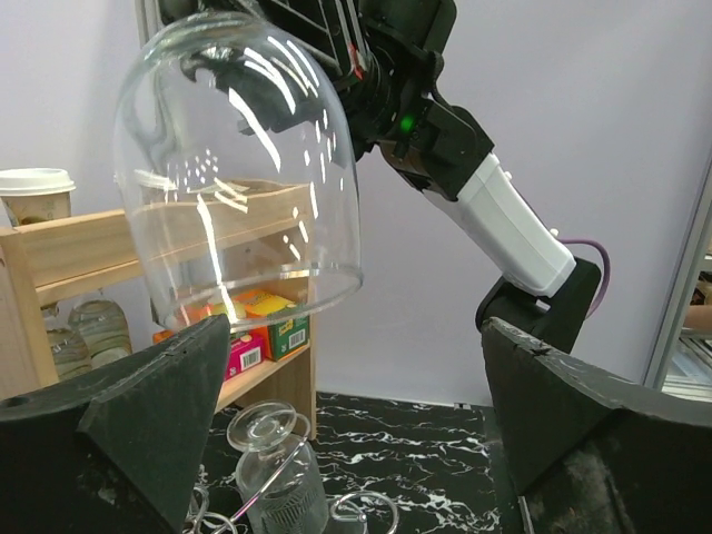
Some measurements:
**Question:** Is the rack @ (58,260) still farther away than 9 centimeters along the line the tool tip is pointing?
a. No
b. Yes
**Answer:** b

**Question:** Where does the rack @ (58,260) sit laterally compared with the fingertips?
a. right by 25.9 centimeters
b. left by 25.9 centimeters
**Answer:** b

